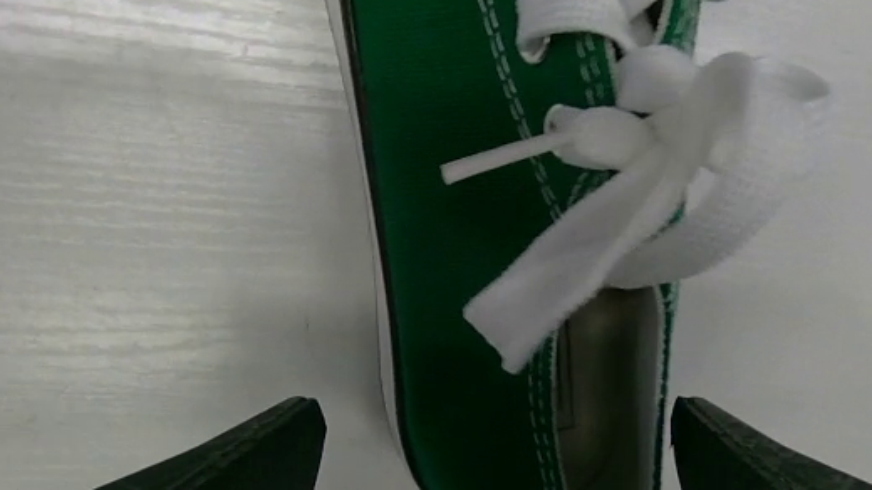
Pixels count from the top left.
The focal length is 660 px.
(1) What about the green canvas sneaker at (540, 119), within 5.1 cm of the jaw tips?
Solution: No.
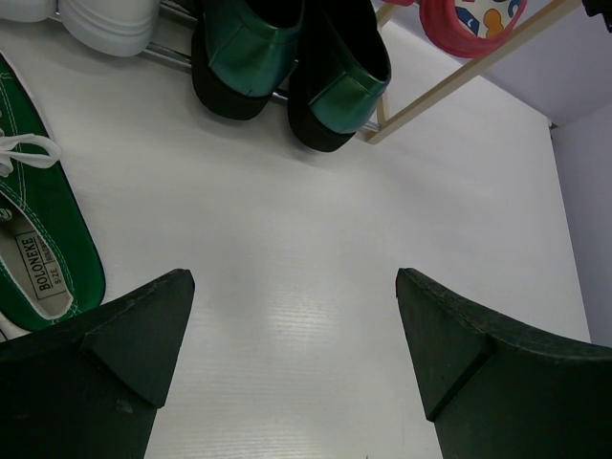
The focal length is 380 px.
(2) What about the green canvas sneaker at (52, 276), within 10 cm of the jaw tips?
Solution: No.
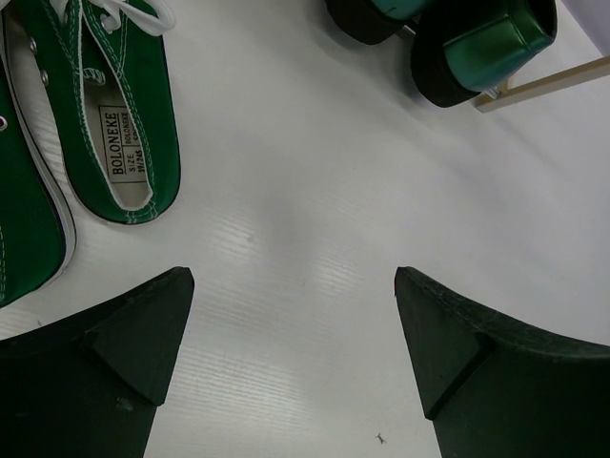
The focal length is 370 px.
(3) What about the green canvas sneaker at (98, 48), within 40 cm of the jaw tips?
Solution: Yes.
